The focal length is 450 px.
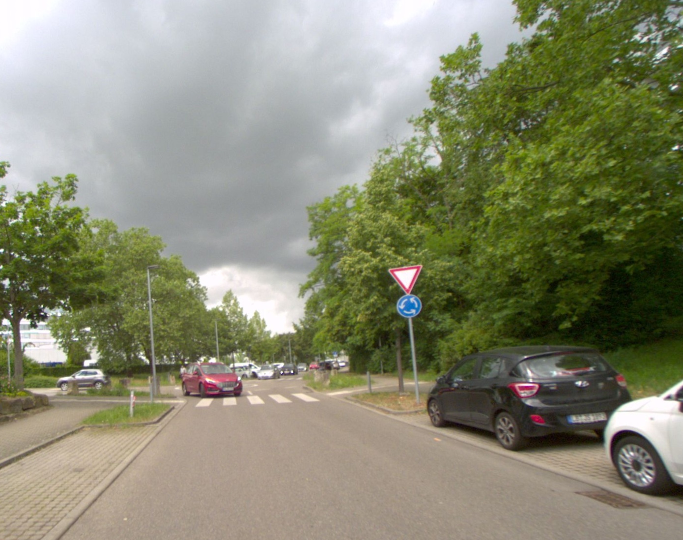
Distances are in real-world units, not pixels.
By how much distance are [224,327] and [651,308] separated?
37390 mm

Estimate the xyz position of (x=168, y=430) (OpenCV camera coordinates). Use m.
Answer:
(-4.23, 3.84, 10.00)

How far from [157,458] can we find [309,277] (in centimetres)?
3636

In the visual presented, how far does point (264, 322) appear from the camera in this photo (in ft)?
212

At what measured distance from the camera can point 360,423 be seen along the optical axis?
36.8 feet

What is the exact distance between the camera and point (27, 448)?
23.3 ft

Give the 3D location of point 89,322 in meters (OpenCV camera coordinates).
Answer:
(-29.94, 5.47, 48.25)

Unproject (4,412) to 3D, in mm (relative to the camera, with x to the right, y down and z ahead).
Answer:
(-9448, 3780, 10349)

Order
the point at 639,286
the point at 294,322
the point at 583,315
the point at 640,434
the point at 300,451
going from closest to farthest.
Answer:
the point at 640,434
the point at 300,451
the point at 583,315
the point at 639,286
the point at 294,322

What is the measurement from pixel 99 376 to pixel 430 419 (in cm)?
2870

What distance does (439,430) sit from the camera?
918 centimetres

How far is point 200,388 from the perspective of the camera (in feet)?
61.9

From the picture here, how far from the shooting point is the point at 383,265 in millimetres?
14551

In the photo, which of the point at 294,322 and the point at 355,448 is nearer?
the point at 355,448

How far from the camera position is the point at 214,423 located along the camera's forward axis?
11.2 metres

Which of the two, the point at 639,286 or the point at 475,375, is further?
the point at 639,286

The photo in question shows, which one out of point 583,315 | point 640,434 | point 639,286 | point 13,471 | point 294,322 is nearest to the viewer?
point 640,434

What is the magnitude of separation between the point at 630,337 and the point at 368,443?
11653 millimetres

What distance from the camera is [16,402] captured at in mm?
11451

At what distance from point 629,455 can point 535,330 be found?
1238 cm

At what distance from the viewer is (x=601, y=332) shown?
17767 mm

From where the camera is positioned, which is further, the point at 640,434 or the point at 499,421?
the point at 499,421

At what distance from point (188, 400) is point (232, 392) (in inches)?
81.9
